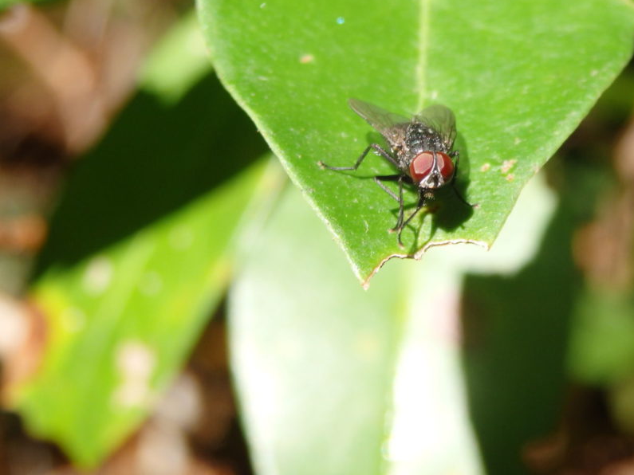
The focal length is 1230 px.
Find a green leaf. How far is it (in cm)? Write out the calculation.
Pixel: (138, 264)
Opposite edges: (63, 446), (213, 77)
Size in the image = sqrt((213 - 63)**2 + (446 - 77)**2) = 398 px
Real size ~ 2.7 cm
Distance = focal length * real size / size in the image = 1230 * 2.7 / 398 = 8.3 cm
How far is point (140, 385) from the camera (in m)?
0.082
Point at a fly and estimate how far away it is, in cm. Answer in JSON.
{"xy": [411, 153], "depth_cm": 7.1}
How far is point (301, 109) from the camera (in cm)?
6.0
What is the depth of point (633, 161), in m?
0.106
